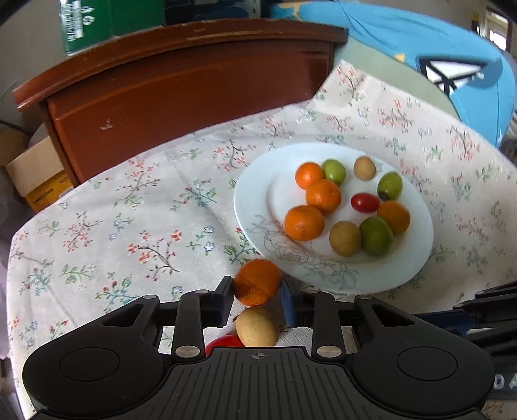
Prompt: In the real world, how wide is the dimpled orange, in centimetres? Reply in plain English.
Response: The width of the dimpled orange is 3.2cm.

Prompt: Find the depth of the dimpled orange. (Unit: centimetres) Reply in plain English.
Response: The distance between the lens and the dimpled orange is 14.4cm.

